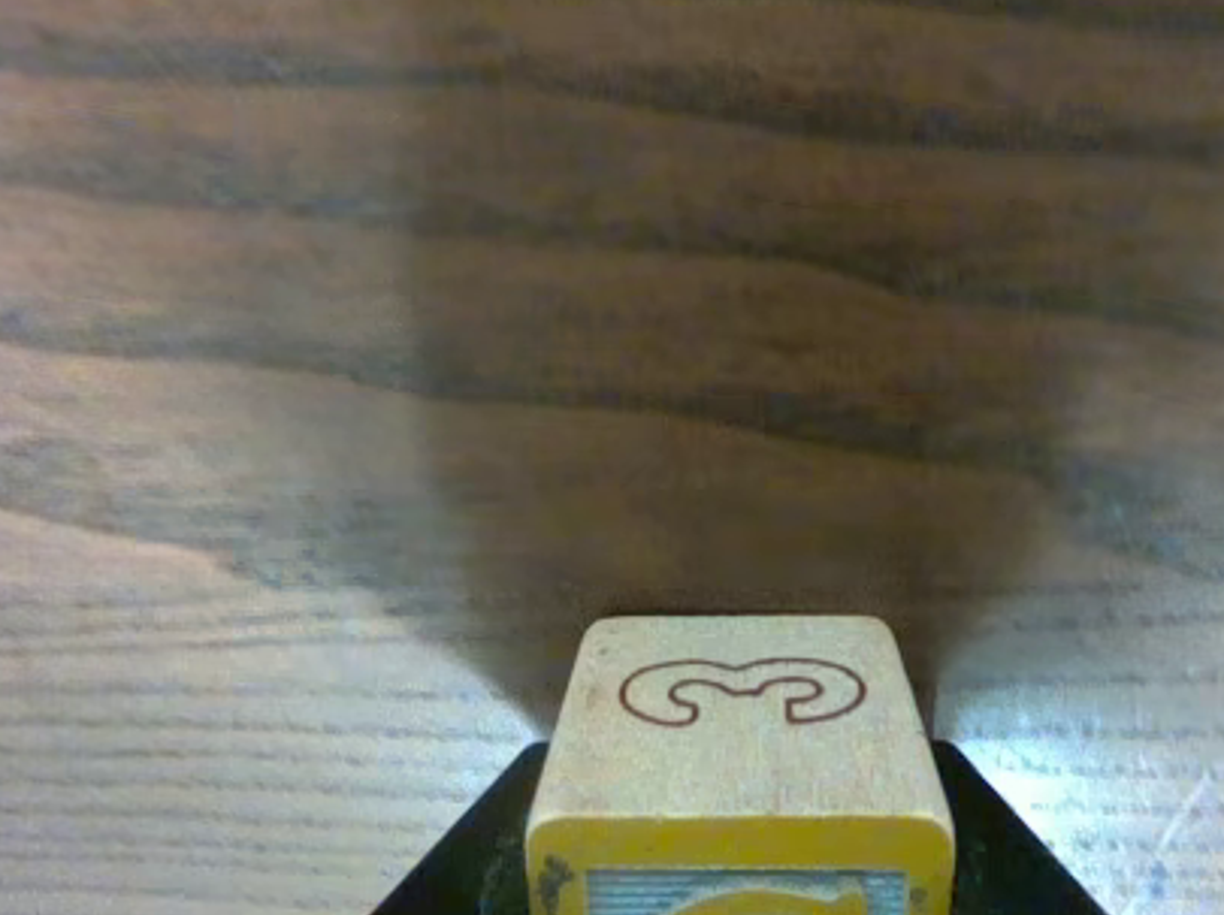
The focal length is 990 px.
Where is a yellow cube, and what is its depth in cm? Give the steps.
Pixel: (738, 819)
Opposite edges: (536, 806), (944, 806)
Size in pixels = 944 − 536 = 408 px
Physical size ≈ 3.0 cm
Distance = focal length × physical size ÷ size in pixels = 990 × 3.0 ÷ 408 = 7.3 cm
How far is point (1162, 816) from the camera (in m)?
0.101
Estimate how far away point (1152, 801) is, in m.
0.101
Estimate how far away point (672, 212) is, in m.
0.082
